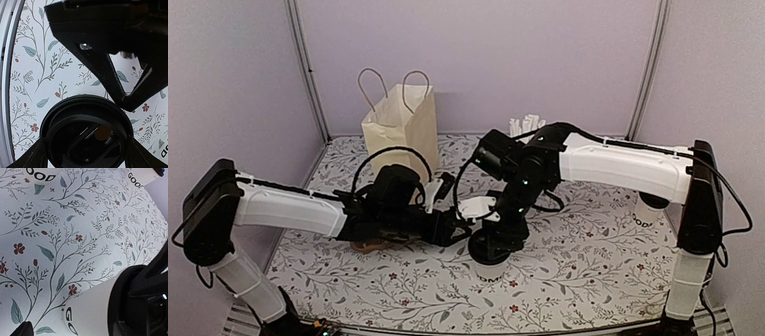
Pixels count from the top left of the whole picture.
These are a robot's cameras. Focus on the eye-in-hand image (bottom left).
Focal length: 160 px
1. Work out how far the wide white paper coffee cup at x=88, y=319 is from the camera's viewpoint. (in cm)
13 cm.
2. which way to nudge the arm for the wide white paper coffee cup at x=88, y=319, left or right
Right.
